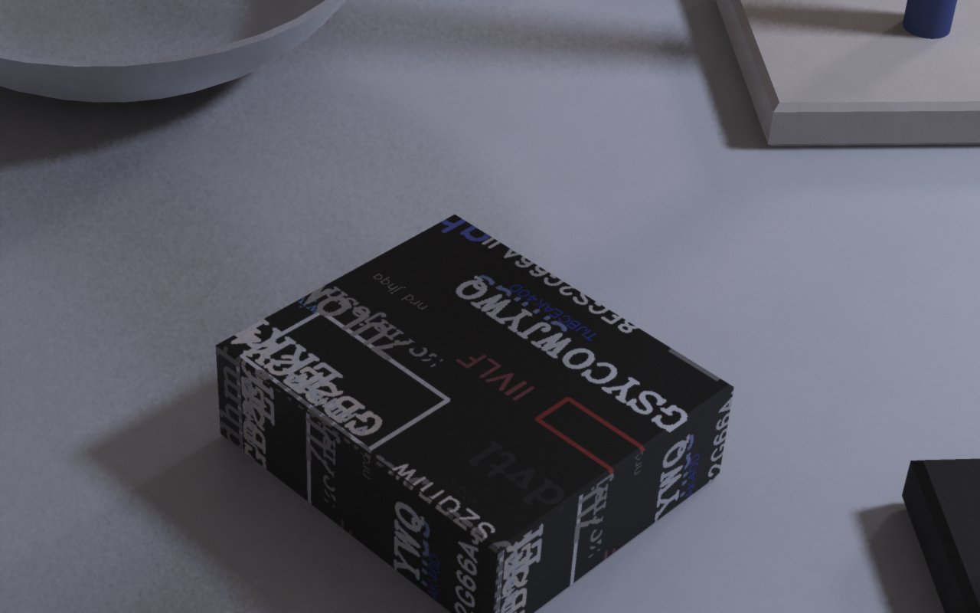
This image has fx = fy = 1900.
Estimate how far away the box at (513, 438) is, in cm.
44.5
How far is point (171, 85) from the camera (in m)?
0.52
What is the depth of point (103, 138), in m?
0.54
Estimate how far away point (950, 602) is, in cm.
40.6
